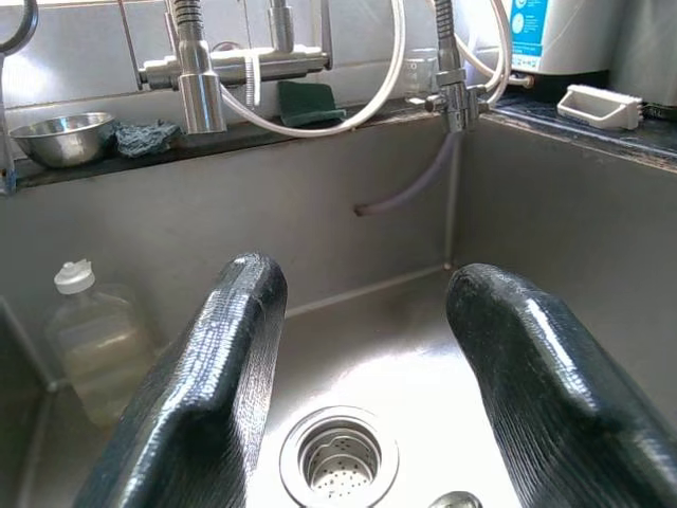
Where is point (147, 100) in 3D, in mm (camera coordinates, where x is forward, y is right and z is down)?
(414, -188, -153)

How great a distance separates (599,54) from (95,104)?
515 mm

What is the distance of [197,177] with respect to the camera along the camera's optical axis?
1.397ft

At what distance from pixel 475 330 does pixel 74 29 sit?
1.468 ft

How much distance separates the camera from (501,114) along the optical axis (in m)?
0.454

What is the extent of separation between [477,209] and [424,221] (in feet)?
0.247

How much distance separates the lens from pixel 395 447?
15.45 inches

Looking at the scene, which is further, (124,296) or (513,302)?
(124,296)

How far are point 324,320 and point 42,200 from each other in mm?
327

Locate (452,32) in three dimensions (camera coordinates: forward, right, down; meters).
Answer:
(0.343, 0.092, -0.182)

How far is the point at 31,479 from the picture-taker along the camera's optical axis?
1.213ft

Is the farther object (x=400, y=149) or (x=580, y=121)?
(x=400, y=149)

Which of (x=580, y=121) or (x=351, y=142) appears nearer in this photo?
(x=580, y=121)

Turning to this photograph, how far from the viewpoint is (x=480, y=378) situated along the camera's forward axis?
0.287 feet

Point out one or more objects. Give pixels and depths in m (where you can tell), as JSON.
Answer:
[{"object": "clear plastic bottle", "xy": [96, 339]}, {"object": "drain", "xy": [339, 460], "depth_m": 0.403}]

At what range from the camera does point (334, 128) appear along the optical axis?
44.8 cm

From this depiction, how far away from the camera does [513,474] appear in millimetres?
73

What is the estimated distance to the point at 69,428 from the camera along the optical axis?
415 millimetres
